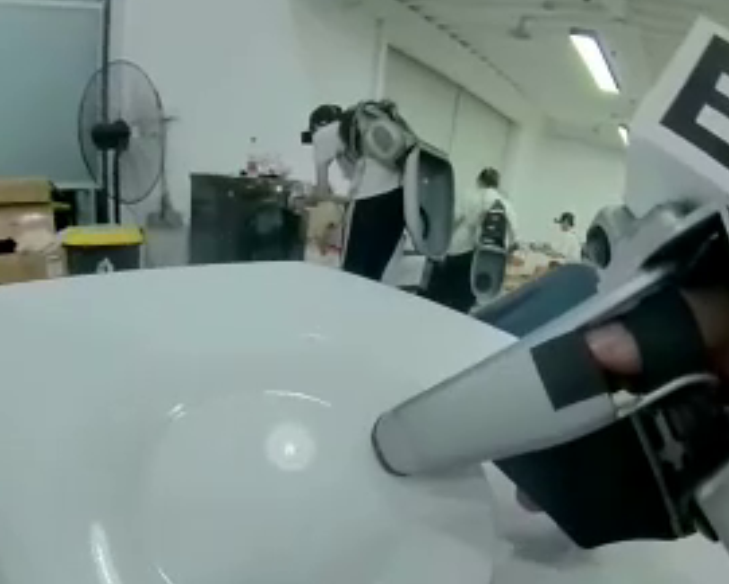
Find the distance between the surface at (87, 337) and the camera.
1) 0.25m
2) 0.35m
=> 1
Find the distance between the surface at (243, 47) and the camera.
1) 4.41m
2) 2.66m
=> 2
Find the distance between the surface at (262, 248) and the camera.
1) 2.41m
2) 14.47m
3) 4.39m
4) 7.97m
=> 1
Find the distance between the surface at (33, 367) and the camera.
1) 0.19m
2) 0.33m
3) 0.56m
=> 1
